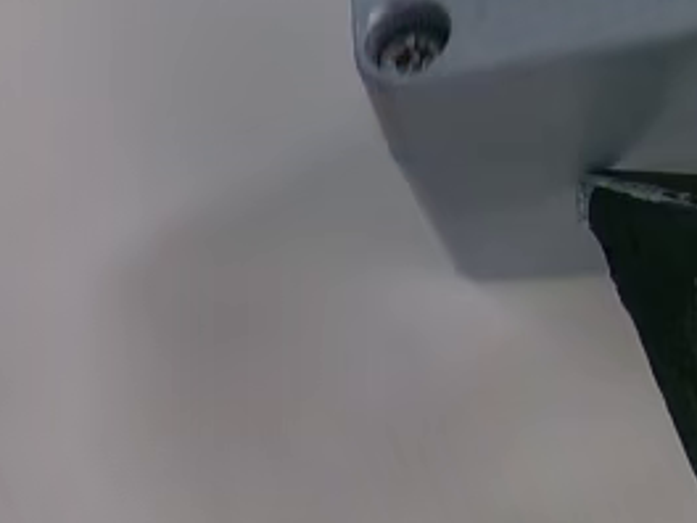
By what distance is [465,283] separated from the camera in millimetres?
138

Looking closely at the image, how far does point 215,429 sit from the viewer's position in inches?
5.38

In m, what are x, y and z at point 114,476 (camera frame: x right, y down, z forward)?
(-0.031, 0.029, 0.137)

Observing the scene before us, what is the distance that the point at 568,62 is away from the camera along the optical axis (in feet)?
0.282

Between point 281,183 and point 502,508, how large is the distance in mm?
53

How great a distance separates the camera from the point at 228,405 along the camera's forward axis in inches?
5.41

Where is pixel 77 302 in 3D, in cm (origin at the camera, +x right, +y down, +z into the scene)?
(-3.9, 0.6, 14.7)

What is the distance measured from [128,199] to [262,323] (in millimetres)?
29

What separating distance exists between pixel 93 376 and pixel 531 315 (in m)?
0.059

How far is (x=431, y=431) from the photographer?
0.132 metres

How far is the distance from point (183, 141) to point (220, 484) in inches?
2.02

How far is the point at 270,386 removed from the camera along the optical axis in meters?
0.137

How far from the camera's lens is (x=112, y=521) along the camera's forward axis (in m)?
0.135

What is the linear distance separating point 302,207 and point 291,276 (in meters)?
0.010

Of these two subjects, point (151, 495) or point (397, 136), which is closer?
point (397, 136)

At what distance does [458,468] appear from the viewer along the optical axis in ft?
0.425

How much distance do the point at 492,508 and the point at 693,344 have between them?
1.67 inches

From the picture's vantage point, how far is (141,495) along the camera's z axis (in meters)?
0.135

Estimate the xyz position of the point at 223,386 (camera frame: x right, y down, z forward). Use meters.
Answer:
(-0.017, 0.017, 0.138)
